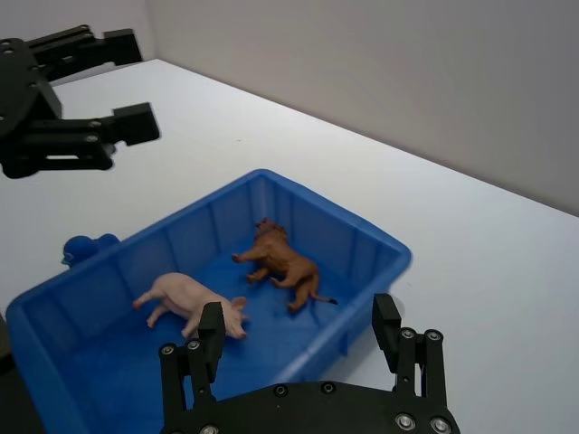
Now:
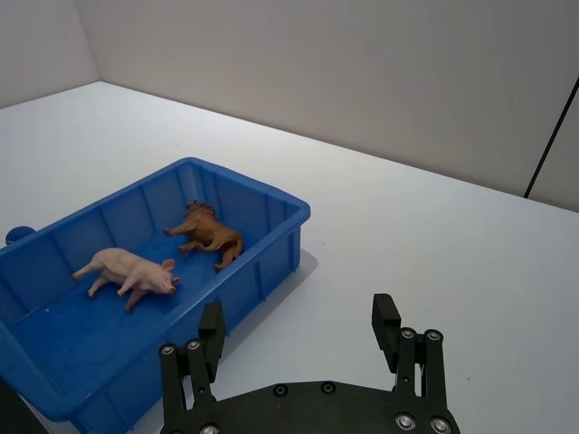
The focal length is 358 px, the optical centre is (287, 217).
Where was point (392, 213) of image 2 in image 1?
[491, 253]
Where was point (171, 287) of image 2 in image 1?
[242, 331]
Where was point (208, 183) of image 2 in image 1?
[282, 202]
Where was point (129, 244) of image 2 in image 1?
[192, 265]
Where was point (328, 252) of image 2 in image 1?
[418, 298]
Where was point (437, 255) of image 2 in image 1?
[554, 318]
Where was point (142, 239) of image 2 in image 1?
[205, 259]
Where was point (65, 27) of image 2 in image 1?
[128, 2]
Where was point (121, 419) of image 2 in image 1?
out of view
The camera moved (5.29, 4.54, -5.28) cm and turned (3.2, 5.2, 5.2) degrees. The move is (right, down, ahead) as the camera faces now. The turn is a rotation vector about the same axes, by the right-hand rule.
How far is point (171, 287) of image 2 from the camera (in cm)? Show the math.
Same point in image 1: (242, 331)
Lens distortion: small
Corrected for the turn = (242, 331) rotated by (-3.2, -5.2, -5.2) degrees = (219, 361)
Disparity in y = 361 − 287 = 74 px
Pixels from centre = 361 − 217 = 144 px
Depth = (focal length × move down − pixels from centre × move ahead) / disparity = (358 × 4.54 − 144 × (-5.28)) / 74 = (1625.32 − (-760.32)) / 74 = 2385.64 / 74 = 32.2 cm
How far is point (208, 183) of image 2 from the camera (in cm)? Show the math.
Same point in image 1: (282, 202)
Lens distortion: small
Corrected for the turn = (282, 202) rotated by (-3.2, -5.2, -5.2) degrees = (249, 224)
Disparity in x = 249 − 208 = 41 px
Pixels from centre = 249 − 287 = -38 px
Depth = (focal length × move right − pixels from centre × move ahead) / disparity = (358 × 5.29 − (-38) × (-5.28)) / 41 = (1893.82 − 200.64) / 41 = 1693.18 / 41 = 41.3 cm
